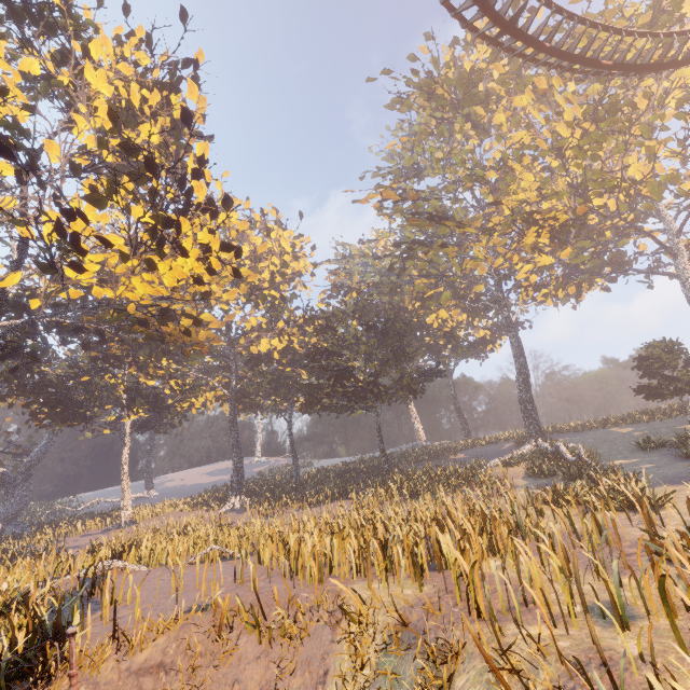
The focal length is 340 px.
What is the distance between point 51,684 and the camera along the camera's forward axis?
20.0 feet

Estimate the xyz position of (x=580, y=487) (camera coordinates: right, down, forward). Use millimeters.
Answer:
(10402, 6308, 15234)

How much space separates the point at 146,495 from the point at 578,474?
6555 cm

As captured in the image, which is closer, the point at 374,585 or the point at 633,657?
the point at 633,657

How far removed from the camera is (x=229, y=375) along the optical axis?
4391 centimetres

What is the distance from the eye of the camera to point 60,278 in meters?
15.3

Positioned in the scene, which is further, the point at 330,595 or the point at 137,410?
the point at 137,410

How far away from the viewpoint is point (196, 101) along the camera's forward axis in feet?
46.6

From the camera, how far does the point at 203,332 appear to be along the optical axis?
73.6 ft

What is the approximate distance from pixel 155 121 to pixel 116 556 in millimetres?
25411

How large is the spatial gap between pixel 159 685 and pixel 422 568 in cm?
592

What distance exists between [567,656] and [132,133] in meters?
30.2

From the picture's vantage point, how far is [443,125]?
111 feet

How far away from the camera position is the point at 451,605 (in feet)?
20.7

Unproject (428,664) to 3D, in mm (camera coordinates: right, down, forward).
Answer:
(1380, 5281, 5699)

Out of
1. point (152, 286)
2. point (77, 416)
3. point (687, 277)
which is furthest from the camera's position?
point (77, 416)

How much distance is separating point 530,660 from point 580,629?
46.7 inches

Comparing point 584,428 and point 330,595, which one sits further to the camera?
point 584,428

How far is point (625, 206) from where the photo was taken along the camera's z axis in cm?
2384

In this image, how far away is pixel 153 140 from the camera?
16047mm

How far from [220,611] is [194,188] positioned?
1519 centimetres

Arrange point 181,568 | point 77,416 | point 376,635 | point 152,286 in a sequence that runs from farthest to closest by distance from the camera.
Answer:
point 77,416
point 152,286
point 181,568
point 376,635

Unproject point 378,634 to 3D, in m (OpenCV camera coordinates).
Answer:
(0.66, 5.59, 6.66)
